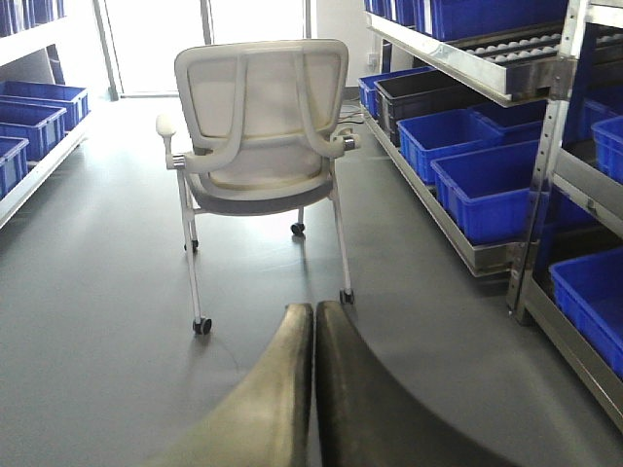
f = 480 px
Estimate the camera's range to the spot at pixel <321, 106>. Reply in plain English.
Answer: 1.42 meters or so.
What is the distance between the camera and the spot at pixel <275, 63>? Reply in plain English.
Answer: It's 1.30 meters away.
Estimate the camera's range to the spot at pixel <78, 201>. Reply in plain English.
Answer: Looks like 2.39 meters.
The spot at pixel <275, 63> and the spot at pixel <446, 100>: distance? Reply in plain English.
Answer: approx 1.18 meters
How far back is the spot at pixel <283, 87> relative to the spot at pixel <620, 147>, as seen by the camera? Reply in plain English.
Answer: 0.34 meters.
